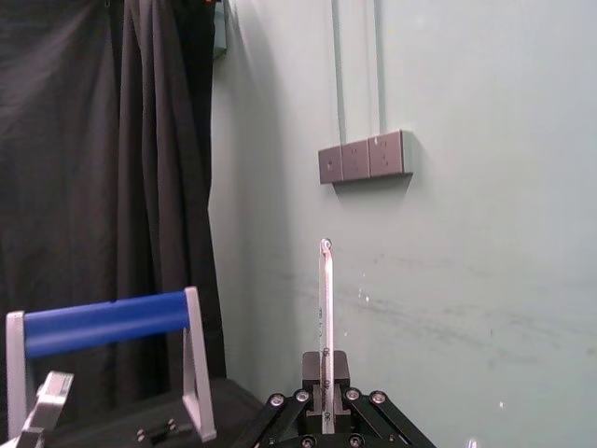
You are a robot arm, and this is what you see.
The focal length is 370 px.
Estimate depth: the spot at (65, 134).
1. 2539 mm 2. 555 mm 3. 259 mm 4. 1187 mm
4.
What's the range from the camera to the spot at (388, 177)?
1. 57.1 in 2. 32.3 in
2.
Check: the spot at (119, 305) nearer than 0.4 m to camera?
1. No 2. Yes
1.
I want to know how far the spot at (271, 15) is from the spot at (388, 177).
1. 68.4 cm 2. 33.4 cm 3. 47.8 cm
1.
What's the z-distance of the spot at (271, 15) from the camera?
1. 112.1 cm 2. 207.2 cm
1.
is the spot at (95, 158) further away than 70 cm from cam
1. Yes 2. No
1.
